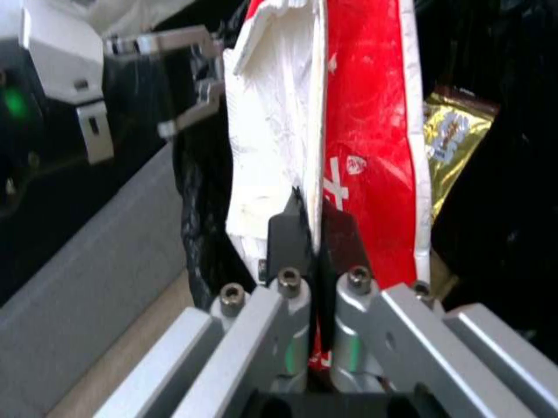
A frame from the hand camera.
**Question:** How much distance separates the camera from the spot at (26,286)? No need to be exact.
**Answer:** I'd say 44 centimeters.

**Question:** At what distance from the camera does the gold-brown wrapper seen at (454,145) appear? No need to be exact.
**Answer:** Maybe 23 centimeters.

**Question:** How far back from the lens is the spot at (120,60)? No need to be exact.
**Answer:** Its depth is about 14 centimeters.

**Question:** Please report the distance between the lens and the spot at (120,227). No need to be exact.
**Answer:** Around 49 centimeters.

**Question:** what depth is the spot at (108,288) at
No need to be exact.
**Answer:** About 52 centimeters from the camera.

